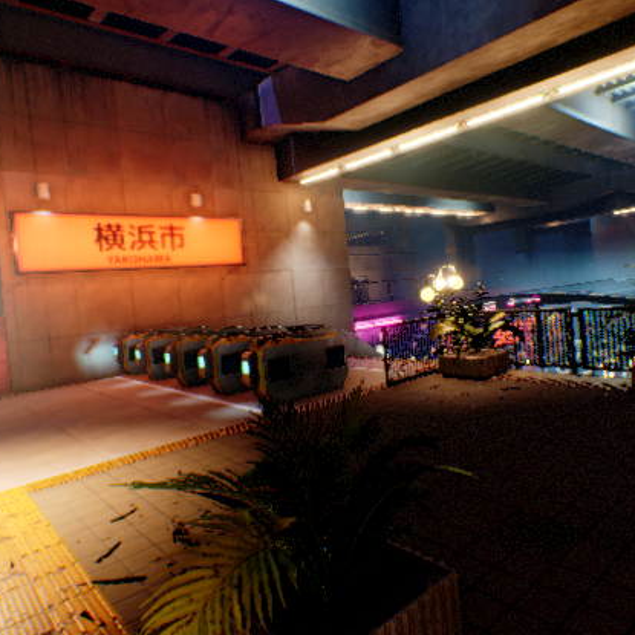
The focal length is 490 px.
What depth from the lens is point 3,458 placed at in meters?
7.39

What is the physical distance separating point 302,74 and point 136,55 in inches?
209

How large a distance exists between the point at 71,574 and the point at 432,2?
12.2 metres

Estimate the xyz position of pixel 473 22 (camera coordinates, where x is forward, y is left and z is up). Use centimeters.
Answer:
(995, -335, 633)

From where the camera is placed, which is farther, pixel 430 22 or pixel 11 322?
pixel 11 322

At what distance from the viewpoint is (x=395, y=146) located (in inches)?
576

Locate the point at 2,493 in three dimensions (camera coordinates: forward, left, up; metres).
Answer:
(5.90, 3.56, -1.97)

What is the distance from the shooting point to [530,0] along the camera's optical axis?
898 cm

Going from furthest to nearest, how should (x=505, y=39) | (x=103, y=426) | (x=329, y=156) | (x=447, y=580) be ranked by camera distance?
1. (x=329, y=156)
2. (x=505, y=39)
3. (x=103, y=426)
4. (x=447, y=580)

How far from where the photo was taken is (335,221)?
20245 mm

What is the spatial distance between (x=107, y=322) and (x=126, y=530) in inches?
438

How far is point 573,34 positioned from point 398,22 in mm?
4027

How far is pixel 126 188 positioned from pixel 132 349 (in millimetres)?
4867

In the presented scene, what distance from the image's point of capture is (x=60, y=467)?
6685mm

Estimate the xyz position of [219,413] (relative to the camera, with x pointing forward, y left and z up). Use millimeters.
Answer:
(8762, 1677, -1647)

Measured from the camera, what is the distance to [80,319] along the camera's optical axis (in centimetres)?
1425

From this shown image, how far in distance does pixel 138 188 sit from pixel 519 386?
40.7 ft

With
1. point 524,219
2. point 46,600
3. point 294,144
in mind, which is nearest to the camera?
point 46,600

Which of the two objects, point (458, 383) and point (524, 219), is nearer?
point (458, 383)

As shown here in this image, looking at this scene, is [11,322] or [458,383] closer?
[458,383]

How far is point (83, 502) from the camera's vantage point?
540 cm

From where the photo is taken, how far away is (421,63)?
36.4 ft

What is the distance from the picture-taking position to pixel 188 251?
16043mm
